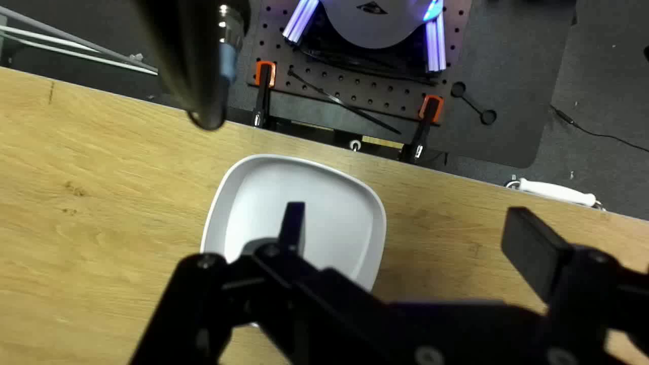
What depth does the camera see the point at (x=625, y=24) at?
4.0 ft
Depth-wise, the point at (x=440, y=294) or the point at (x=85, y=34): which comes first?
the point at (x=440, y=294)
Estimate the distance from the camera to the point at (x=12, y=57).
4.3 ft
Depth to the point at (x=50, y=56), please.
4.3 ft
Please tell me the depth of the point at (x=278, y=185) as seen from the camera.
1.4 ft
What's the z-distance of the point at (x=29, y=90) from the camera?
1.4 ft
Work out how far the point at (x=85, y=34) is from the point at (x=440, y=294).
4.7 ft
